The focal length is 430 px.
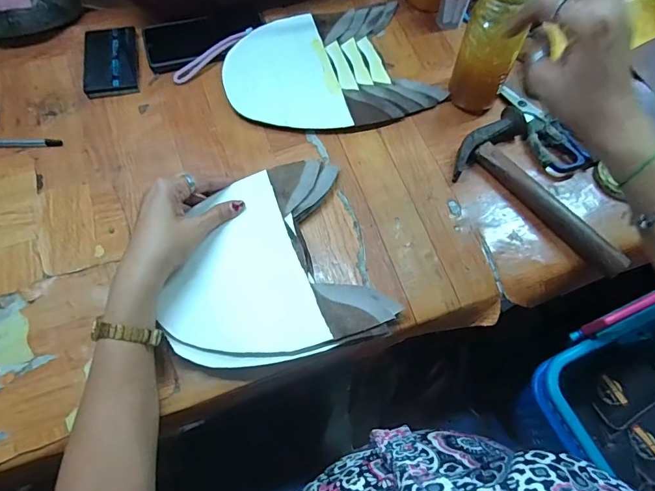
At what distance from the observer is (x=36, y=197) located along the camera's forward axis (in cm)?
48.3

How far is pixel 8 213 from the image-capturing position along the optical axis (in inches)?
18.55

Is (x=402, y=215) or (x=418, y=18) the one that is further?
(x=418, y=18)

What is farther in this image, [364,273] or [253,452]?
[253,452]

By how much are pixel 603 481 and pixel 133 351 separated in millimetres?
349

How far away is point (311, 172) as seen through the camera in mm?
480

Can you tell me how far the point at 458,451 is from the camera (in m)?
0.38

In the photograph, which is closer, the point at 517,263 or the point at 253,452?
the point at 517,263

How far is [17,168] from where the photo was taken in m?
0.50

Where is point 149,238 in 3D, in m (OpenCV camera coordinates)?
(-0.156, -0.005, 0.374)

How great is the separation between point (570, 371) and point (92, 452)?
624 mm

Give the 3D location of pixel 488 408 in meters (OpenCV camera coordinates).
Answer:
(0.217, 0.220, 0.572)

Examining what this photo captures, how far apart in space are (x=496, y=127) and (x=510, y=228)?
4.81 inches

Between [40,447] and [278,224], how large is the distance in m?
0.29

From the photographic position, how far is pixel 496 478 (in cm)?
27.5

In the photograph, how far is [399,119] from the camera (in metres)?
0.54

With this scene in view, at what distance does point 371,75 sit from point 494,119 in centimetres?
16.9

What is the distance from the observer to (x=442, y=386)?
0.60 m

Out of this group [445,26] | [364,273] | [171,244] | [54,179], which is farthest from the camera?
[445,26]

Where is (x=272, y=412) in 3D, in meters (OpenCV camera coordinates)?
(-0.078, 0.235, 0.595)

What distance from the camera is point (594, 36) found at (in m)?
0.31

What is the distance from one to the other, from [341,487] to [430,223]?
0.911 ft

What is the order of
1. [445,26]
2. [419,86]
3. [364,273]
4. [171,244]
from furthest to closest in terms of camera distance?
[445,26], [419,86], [364,273], [171,244]
